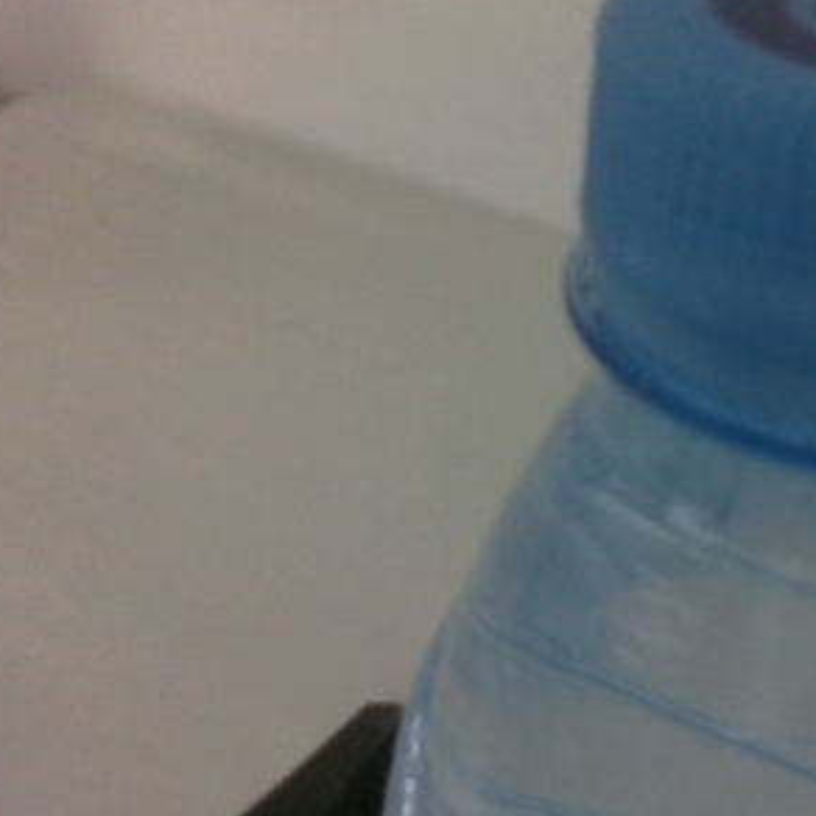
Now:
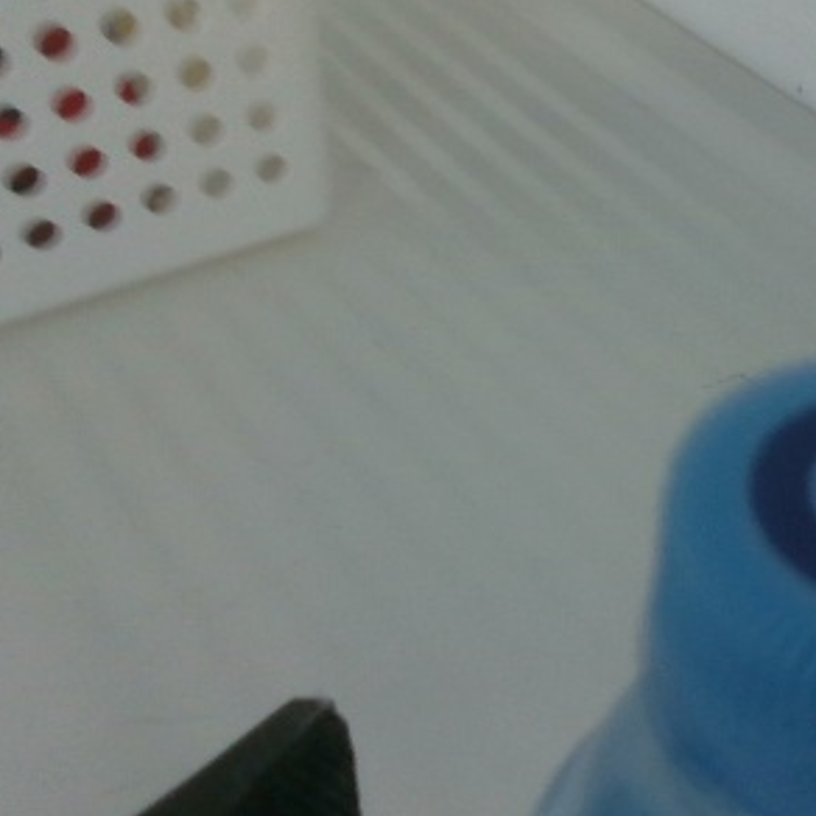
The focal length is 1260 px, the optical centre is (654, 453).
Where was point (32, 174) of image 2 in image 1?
out of view
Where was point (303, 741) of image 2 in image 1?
on the gripper
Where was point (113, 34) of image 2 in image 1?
out of view
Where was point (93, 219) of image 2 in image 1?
out of view
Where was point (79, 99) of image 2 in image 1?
out of view
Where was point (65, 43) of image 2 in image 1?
out of view
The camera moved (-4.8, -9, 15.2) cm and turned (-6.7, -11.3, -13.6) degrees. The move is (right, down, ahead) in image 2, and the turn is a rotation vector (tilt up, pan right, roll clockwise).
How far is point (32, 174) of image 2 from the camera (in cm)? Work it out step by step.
In image 1: out of view, so can't triangulate
Depth ≈ 31.8 cm
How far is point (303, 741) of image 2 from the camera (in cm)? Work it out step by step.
In image 1: it moves with the camera, so can't triangulate
Depth ≈ 10.5 cm
